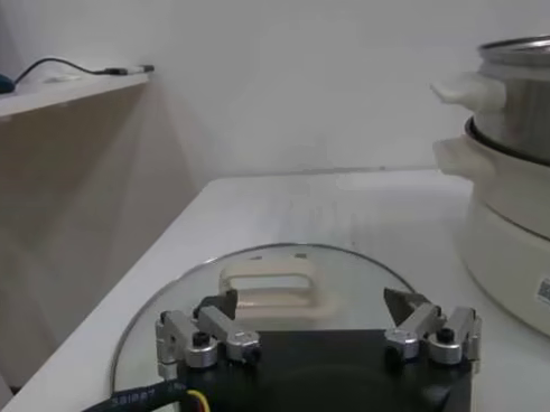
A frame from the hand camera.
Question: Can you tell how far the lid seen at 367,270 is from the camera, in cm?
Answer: Looks like 40 centimeters.

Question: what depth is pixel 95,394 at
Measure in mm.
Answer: It's roughly 302 millimeters from the lens.

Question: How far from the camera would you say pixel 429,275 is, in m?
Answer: Its depth is about 0.39 meters.

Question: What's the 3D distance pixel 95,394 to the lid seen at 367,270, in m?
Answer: My estimate is 0.28 meters.

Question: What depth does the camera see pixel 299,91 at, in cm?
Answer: It's 66 centimeters away.

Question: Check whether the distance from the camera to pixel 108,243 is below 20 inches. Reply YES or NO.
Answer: NO

